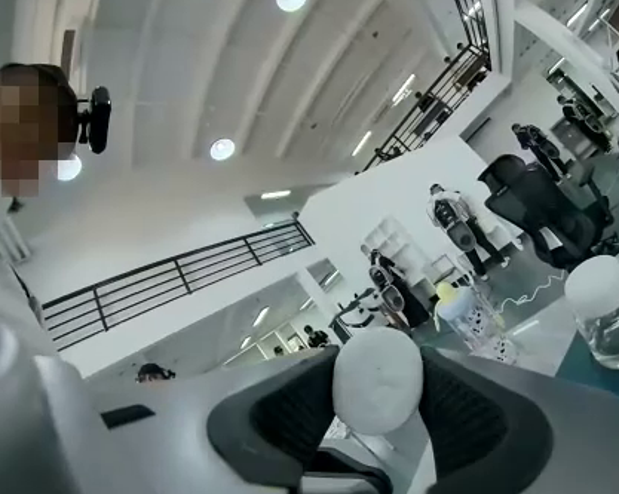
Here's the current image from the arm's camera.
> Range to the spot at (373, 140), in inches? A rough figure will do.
245 inches.
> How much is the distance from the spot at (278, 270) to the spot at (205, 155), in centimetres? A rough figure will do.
339 centimetres.
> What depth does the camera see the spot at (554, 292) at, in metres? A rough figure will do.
1.06 metres.
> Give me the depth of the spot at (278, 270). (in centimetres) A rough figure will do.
448 centimetres.
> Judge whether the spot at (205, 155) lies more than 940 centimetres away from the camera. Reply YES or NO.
NO.
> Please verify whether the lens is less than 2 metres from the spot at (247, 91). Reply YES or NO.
NO.
